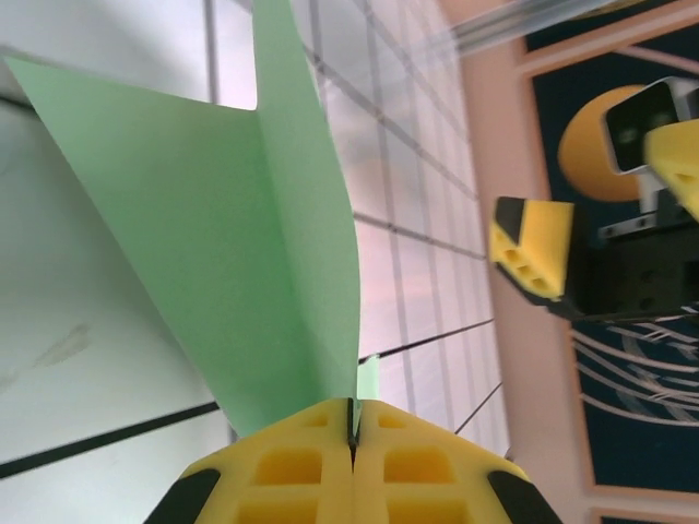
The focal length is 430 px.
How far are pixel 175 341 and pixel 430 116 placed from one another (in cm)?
45.9

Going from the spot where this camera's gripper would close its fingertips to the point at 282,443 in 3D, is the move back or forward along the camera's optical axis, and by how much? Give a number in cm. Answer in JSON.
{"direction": "back", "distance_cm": 2.2}

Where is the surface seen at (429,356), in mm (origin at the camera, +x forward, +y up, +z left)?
(404, -86, -77)

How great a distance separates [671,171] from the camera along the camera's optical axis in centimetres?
15.1

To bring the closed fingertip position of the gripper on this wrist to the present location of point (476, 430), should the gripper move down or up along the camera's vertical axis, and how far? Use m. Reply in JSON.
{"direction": "down", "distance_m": 0.165}

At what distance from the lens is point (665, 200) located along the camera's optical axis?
0.226 metres

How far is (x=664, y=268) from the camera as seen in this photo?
0.703 feet

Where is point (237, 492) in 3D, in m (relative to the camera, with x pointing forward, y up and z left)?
(0.059, -0.031, 0.015)

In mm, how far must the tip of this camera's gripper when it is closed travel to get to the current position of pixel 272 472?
26

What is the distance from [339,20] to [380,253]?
183mm

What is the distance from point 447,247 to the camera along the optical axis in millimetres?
513

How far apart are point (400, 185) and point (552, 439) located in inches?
20.68

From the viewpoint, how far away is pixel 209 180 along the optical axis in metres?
0.176

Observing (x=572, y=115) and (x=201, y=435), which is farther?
(x=572, y=115)

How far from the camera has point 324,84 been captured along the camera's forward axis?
0.295 metres

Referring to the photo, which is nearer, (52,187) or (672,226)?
(52,187)

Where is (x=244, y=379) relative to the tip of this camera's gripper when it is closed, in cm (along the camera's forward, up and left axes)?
(8.1, -1.2, 4.3)

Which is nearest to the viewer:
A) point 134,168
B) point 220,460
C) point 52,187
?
point 220,460

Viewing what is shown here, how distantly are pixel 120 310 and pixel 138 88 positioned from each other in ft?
0.266

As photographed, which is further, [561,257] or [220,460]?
[561,257]

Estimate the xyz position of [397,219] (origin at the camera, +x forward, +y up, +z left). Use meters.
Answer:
(0.378, 0.039, -0.043)

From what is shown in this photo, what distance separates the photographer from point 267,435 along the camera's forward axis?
7.5 centimetres

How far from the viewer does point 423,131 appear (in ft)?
1.615

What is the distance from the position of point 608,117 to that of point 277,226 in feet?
0.679

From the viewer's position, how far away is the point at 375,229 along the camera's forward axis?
1.095 feet

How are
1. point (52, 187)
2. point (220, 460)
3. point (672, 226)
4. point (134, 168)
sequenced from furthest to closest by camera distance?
point (672, 226) → point (134, 168) → point (52, 187) → point (220, 460)

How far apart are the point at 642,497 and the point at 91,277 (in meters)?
0.778
